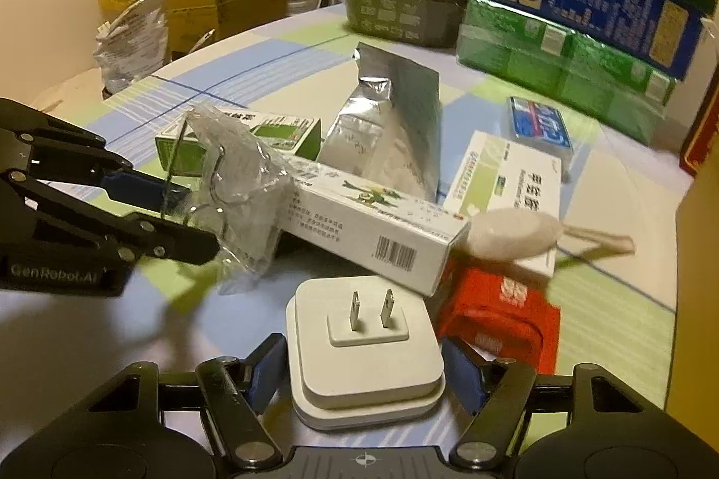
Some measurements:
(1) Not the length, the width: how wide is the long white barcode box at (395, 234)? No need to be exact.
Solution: 4 centimeters
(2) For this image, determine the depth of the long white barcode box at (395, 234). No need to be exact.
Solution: 16 centimeters
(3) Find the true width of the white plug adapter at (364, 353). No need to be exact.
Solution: 5 centimeters
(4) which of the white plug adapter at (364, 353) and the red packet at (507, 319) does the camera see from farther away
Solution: the red packet
